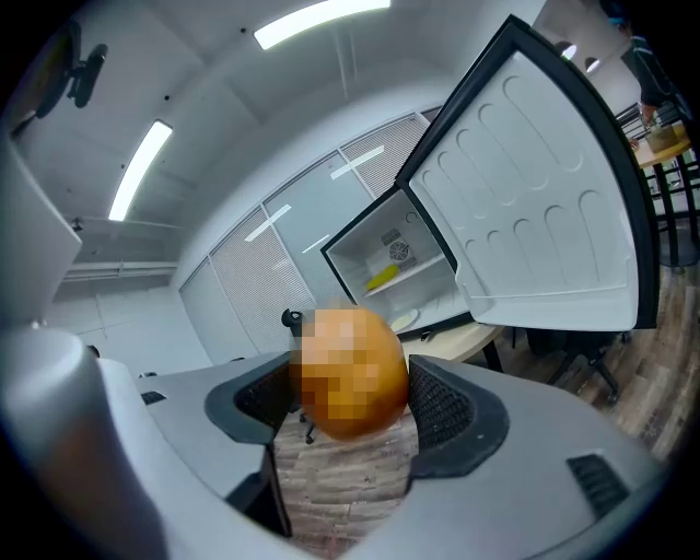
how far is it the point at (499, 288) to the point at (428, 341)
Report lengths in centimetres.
29.5
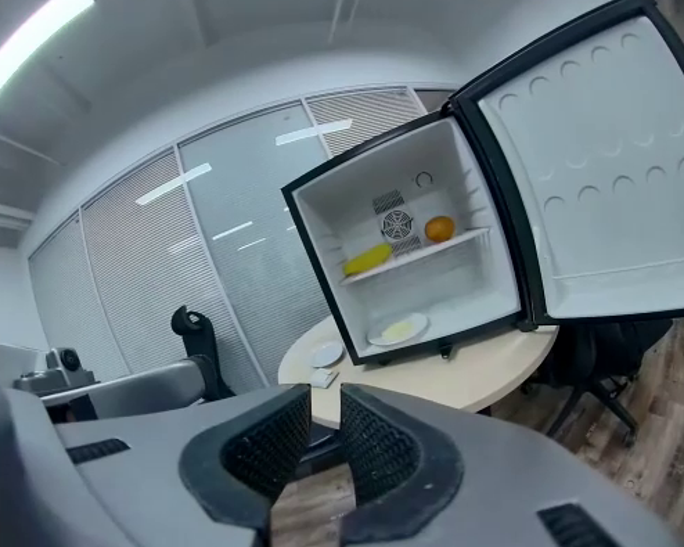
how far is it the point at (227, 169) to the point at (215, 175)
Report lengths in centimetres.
10.3
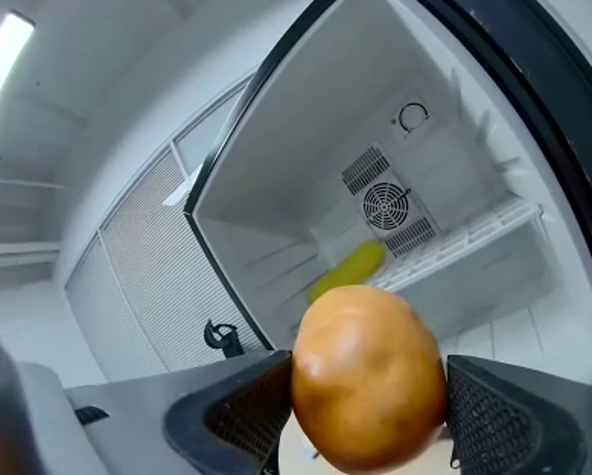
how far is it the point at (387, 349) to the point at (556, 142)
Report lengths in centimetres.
12.3
